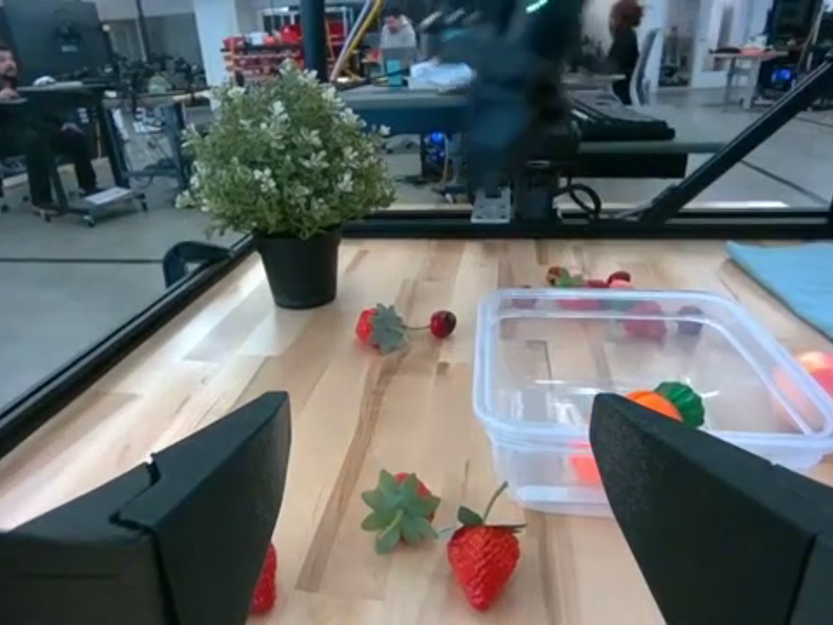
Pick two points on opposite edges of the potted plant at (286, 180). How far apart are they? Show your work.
Actual size ≈ 13.9 cm
Edge pixels: (238, 229), (352, 115)
Apparent size = √((352 − 238)² + (229 − 115)²) = 161 px
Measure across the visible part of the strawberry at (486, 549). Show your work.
Actual size ≈ 3.3 cm
Edge pixels: (450, 564), (516, 538)
Apparent size = √((516 − 450)² + (564 − 538)²) = 71 px
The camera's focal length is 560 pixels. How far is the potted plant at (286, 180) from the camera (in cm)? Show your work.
Distance from the camera = focal length × actual size ÷ apparent size = 560 × 13.9 ÷ 161 = 48.3 cm
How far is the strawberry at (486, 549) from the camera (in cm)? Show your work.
Distance from the camera = focal length × actual size ÷ apparent size = 560 × 3.3 ÷ 71 = 26.0 cm
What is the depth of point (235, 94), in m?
0.470
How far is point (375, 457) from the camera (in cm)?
35.1
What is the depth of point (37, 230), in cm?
342.6
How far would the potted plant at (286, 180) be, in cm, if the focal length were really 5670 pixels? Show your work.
Distance from the camera = focal length × actual size ÷ apparent size = 5670 × 13.9 ÷ 161 = 489.5 cm
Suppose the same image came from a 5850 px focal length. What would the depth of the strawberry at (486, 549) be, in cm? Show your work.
Distance from the camera = focal length × actual size ÷ apparent size = 5850 × 3.3 ÷ 71 = 271.9 cm
